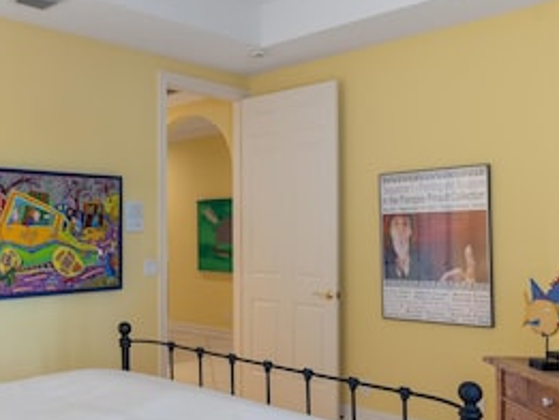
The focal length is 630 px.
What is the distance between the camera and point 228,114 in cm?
505

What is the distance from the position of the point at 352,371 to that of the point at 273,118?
5.92ft

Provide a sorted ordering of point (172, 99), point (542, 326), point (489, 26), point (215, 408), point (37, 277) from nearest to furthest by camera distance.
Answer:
1. point (215, 408)
2. point (542, 326)
3. point (37, 277)
4. point (489, 26)
5. point (172, 99)

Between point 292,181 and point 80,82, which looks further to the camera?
point 292,181

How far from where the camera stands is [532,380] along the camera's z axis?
9.11 ft

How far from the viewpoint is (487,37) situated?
3.92 meters

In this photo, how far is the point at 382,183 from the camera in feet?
13.8

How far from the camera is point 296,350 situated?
4.33m

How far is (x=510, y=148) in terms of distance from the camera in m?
3.84

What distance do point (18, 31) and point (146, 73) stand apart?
0.93 meters

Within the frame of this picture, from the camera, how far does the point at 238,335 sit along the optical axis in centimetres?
466

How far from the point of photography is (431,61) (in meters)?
4.08

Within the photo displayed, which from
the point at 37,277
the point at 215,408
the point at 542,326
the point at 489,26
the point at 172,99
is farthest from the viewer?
the point at 172,99

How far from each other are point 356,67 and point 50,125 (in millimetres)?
2029

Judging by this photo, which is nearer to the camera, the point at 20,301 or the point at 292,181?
the point at 20,301

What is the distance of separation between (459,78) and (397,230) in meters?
0.94

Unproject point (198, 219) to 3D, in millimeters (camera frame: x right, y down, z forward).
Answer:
(-950, 114, 7091)

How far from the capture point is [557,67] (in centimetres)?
367

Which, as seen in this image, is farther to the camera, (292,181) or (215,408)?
(292,181)

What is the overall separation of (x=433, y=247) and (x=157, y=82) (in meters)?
2.00

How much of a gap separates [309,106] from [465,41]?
0.98 m

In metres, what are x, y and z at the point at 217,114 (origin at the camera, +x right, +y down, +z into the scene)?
(-0.55, -0.79, 5.28)

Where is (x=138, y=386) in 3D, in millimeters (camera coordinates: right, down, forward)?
(-485, 605, 2077)
